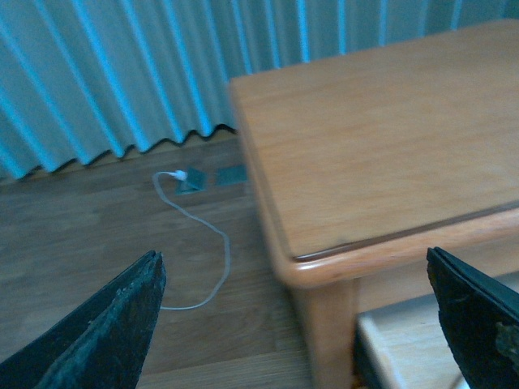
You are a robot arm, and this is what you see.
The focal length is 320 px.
Operator: How far in the gripper's pointing direction does the drawer seen at column 401, row 336 lie beyond the fingertips?
Robot: 0.129 metres more.
Operator: Determine the lateral and vertical displacement of the end effector required to align it with the drawer seen at column 401, row 336 in the end effector's frame.
Robot: About 0.132 metres to the right and 0.207 metres down.
